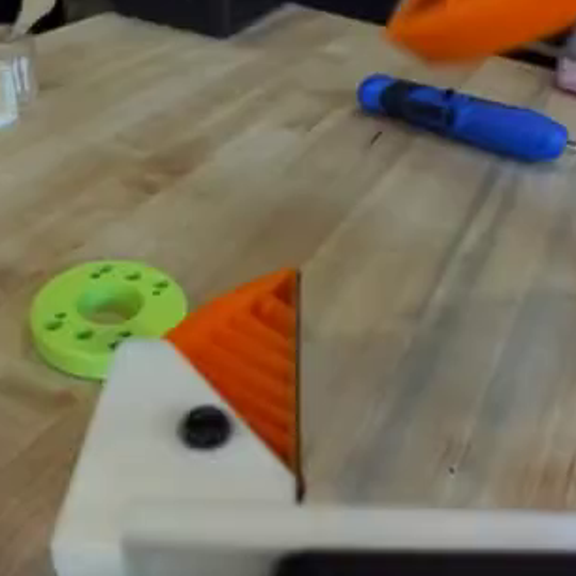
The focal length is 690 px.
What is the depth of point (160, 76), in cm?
73.4
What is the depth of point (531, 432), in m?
0.378
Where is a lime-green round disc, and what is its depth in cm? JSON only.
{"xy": [110, 300], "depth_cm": 41.6}
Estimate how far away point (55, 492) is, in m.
0.320
